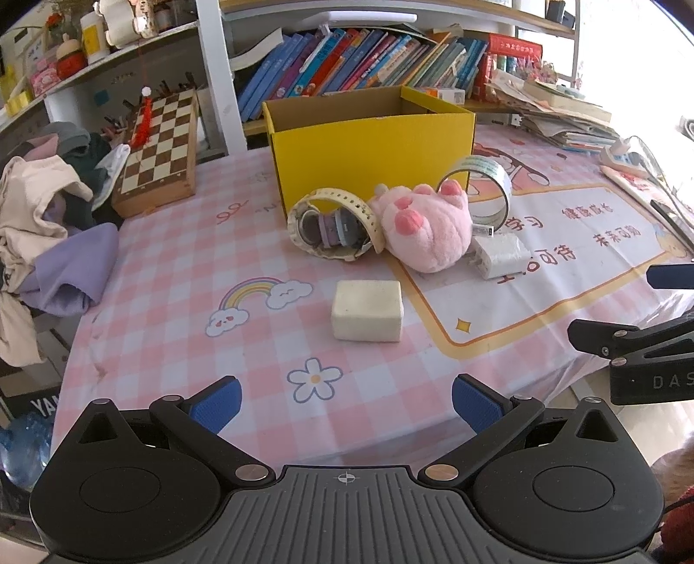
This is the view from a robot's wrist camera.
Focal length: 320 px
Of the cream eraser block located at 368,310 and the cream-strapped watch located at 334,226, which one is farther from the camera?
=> The cream-strapped watch
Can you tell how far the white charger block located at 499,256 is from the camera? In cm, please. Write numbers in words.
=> Twenty-eight centimetres
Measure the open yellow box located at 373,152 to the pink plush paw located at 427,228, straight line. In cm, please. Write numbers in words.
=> Thirteen centimetres
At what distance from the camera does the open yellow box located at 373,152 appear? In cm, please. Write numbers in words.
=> Thirty-two centimetres
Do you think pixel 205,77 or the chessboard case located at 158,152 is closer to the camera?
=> The chessboard case located at 158,152
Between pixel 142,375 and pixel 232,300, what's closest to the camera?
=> Pixel 142,375
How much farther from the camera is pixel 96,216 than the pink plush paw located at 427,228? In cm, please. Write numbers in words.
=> Fourteen centimetres
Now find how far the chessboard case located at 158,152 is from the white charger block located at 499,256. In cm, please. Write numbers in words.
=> Fifty-three centimetres
